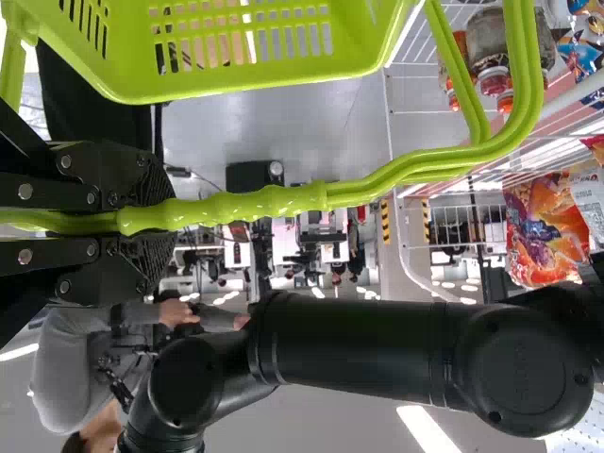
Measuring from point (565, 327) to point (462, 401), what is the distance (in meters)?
0.077

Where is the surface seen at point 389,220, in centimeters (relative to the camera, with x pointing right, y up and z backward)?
(138.4, 3.9, -584.5)

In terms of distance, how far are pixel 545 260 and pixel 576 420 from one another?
494 mm

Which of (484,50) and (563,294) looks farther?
(484,50)

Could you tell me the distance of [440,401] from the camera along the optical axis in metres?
0.243

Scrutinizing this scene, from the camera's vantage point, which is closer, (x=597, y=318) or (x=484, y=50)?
(x=597, y=318)

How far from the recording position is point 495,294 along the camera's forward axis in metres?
4.051

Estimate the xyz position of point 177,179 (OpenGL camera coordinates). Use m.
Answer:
(-1.419, 0.496, -4.259)

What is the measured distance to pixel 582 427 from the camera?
60.0 centimetres

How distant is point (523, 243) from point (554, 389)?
0.517 m

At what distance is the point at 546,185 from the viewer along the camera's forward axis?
0.590m

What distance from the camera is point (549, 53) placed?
1.880 feet

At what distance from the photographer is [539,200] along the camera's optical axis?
603mm

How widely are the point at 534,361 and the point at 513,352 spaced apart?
0.45 inches

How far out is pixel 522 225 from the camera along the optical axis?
648 millimetres

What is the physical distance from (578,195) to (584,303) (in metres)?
0.343

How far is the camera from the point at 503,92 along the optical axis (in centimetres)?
62.0

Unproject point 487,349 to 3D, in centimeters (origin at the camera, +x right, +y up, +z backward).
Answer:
(11.1, -7.6, -22.0)

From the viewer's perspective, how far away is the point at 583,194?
49.4cm

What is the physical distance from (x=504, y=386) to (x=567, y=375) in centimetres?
3.4
